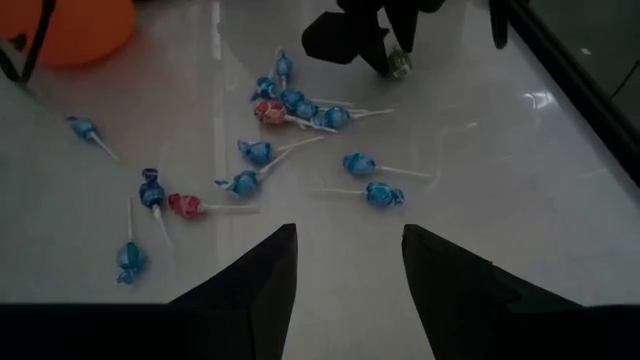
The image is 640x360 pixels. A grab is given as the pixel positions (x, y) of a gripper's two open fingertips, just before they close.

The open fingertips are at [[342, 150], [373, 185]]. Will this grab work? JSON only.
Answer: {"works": false, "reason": "slips"}

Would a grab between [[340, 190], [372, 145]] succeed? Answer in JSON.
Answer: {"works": true}

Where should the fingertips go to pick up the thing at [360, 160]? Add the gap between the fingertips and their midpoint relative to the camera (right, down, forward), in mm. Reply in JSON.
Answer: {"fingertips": [[348, 183], [365, 152]], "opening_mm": 40, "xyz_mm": [34, -14, 318]}

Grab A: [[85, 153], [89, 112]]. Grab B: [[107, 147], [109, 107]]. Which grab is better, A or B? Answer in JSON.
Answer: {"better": "A", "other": "slips"}

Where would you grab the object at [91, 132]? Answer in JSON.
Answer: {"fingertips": [[71, 144], [107, 124]]}

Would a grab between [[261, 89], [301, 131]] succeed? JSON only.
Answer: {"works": false, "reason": "finger_hits_object"}

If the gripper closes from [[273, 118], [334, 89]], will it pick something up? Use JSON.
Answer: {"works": false, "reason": "finger_hits_object"}

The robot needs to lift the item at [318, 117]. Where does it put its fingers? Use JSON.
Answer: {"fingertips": [[251, 128], [308, 91]]}

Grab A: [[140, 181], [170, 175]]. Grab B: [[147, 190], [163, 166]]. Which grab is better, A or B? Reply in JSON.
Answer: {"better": "A", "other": "finger_hits_object"}

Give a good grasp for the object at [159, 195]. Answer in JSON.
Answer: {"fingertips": [[143, 232], [168, 162]]}

